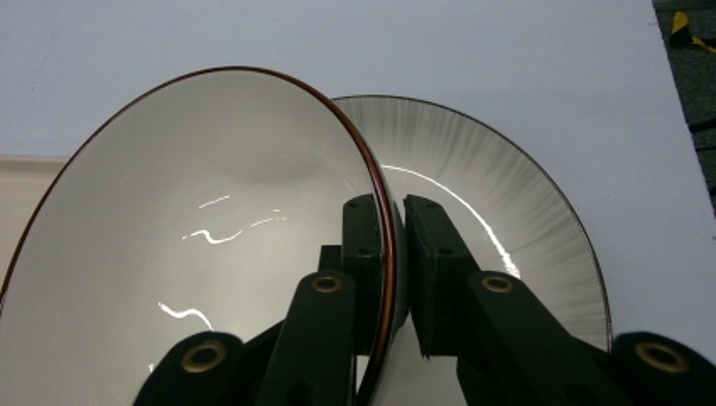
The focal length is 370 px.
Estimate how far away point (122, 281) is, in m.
0.157
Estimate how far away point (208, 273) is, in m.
0.168
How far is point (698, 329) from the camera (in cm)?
13.2
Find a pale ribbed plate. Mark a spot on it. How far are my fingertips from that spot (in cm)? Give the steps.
Where the fingertips would meet: pixel (386, 231), depth: about 11.2 cm
Pale ribbed plate: pixel (451, 163), depth: about 16.8 cm
Ahead = object depth - fingertip depth = 16.8 - 11.2 = 5.6 cm
Right of the fingertips: about 3.5 cm
Down from the fingertips: about -2.7 cm
Distance = sqrt(ahead^2 + right^2 + down^2) = sqrt(5.6^2 + 3.5^2 + (-2.7)^2) = 7.1 cm
